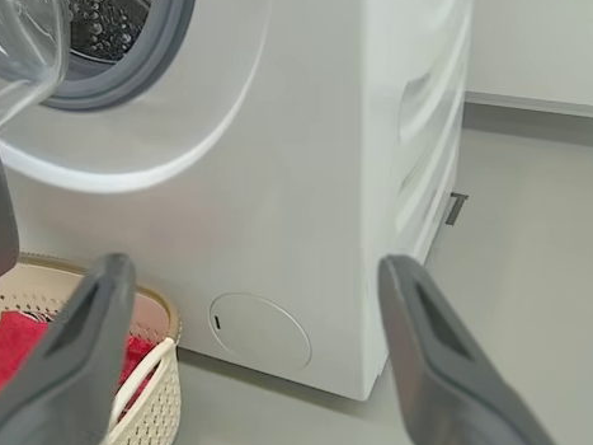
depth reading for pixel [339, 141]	17 inches
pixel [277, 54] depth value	16 inches
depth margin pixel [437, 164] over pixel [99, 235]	5 inches
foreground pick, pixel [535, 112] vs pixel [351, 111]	pixel [351, 111]
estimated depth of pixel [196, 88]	19 inches
